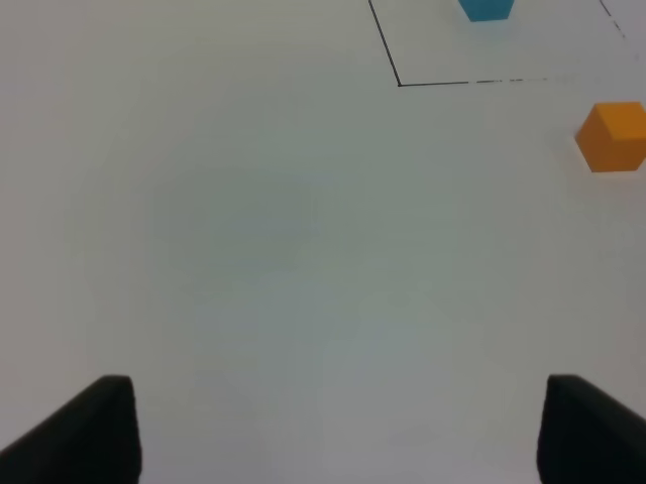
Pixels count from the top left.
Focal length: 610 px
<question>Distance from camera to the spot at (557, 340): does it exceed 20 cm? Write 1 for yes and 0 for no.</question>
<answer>1</answer>
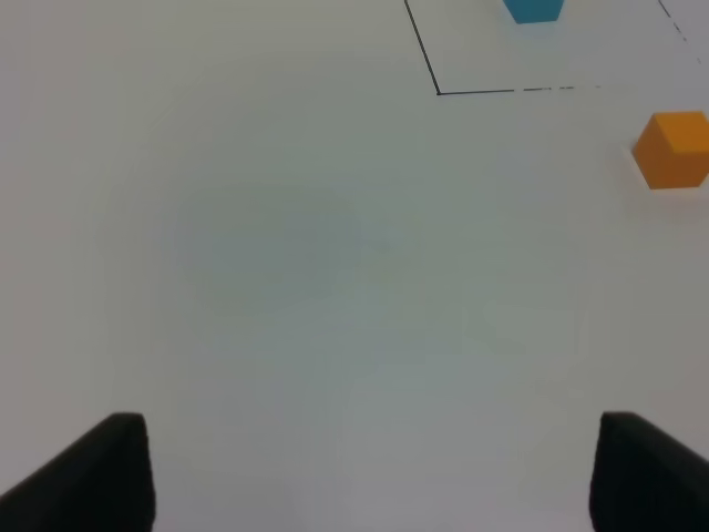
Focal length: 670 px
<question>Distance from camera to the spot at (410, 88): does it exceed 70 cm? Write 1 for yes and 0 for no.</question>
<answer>0</answer>
